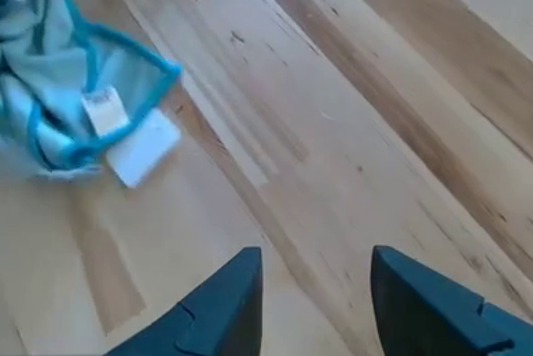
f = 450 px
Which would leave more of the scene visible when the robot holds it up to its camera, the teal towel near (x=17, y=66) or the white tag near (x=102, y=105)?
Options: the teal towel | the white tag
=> the white tag
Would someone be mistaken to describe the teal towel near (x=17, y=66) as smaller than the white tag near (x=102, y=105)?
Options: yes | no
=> yes
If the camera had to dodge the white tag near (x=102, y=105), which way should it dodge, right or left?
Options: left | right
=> right
